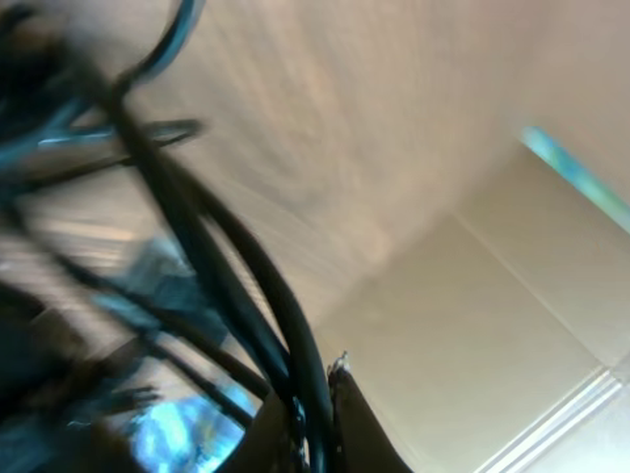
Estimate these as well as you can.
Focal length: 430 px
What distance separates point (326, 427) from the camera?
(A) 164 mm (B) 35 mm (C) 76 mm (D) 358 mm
C
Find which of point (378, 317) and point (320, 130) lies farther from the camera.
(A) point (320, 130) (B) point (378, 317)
B
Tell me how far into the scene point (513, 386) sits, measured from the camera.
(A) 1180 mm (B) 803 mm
B
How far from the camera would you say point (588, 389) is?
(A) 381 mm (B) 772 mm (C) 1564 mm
B
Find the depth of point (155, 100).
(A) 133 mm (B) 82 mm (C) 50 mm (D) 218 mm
D
